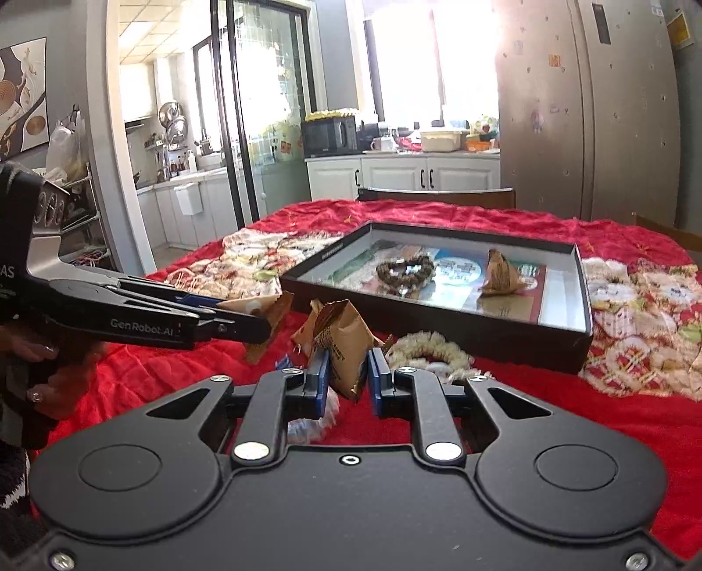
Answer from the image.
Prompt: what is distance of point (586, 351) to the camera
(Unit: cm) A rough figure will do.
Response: 20cm

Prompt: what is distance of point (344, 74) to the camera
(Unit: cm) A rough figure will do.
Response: 217cm

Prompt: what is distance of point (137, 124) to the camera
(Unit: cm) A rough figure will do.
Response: 307cm

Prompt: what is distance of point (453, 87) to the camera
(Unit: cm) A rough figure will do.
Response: 190cm

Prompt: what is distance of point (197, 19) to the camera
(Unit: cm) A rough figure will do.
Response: 217cm

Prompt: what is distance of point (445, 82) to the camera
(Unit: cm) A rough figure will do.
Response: 191cm

